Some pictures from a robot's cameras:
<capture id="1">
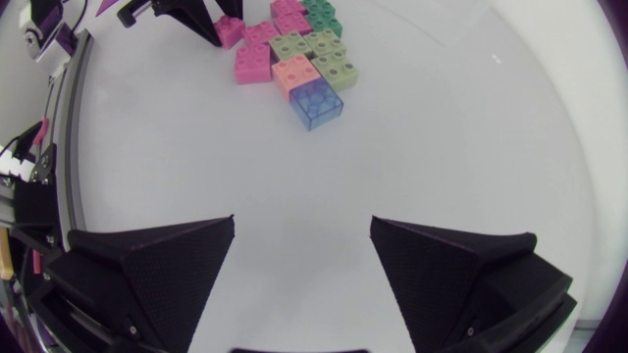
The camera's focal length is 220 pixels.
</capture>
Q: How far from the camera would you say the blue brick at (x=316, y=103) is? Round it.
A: I'd estimate 0.17 meters.
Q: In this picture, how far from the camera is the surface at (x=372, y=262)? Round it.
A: The depth is 0.15 meters.
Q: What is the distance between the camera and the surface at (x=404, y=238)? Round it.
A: About 0.07 meters from the camera.
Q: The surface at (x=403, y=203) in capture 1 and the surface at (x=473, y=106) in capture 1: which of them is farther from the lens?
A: That would be the surface at (x=473, y=106) in capture 1.
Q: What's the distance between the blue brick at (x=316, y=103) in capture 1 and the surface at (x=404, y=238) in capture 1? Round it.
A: Just about 0.12 meters.
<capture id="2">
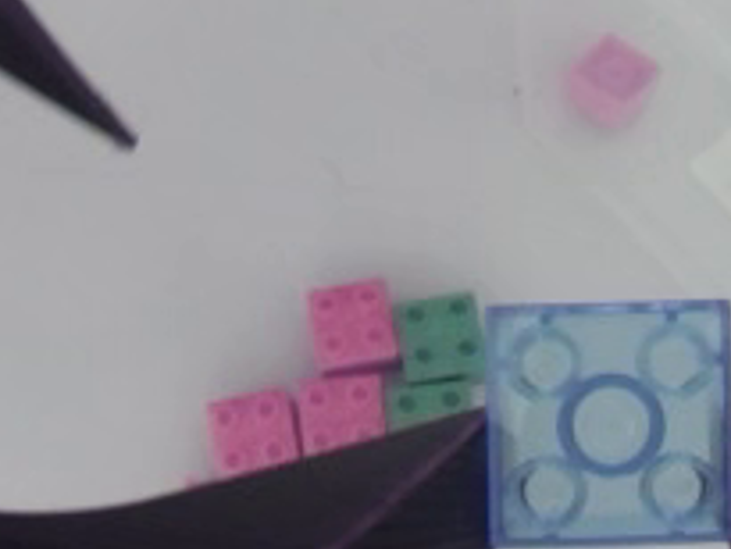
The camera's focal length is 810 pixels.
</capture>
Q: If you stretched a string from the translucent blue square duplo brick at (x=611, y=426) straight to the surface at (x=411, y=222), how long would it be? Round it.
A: 0.25 meters or so.
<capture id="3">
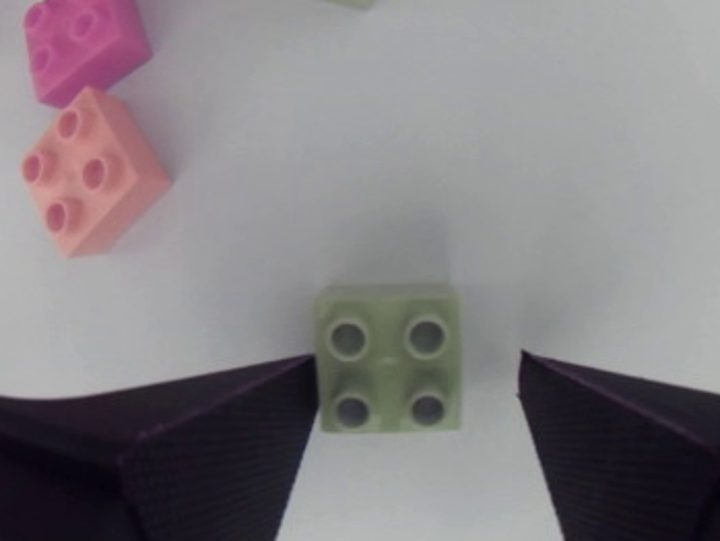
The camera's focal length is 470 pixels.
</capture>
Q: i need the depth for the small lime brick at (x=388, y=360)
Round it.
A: Looks like 0.10 meters.
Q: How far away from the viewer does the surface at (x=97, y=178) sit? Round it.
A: The depth is 0.10 meters.
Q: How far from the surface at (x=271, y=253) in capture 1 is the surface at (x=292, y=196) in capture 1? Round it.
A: Straight line: 0.05 meters.
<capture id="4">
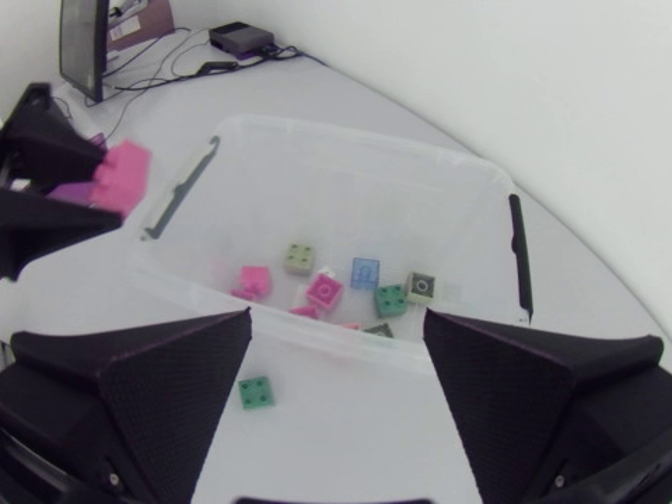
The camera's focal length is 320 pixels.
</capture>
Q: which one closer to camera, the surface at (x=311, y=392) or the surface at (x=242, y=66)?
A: The surface at (x=311, y=392) is the nearer one.
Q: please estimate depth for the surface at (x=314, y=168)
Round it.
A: Roughly 0.33 meters from the viewpoint.
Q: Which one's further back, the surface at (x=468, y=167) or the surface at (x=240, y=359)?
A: I think the surface at (x=468, y=167).
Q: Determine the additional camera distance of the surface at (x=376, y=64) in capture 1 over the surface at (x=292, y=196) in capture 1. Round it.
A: Something like 0.04 meters.
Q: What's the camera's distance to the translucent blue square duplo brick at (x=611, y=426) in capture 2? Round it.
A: Approximately 0.09 meters.
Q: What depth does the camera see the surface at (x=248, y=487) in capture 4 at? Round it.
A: It's roughly 0.25 meters from the lens.
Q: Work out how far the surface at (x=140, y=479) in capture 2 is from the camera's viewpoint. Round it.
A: It's roughly 0.31 meters from the lens.
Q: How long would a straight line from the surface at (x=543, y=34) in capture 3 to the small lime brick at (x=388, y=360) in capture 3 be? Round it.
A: ~0.09 meters
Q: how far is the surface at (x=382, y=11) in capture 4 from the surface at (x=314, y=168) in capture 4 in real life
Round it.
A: 0.44 meters
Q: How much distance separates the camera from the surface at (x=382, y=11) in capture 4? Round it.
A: The surface at (x=382, y=11) in capture 4 sits about 0.50 meters away.
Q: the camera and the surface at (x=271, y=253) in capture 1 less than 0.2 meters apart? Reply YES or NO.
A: YES
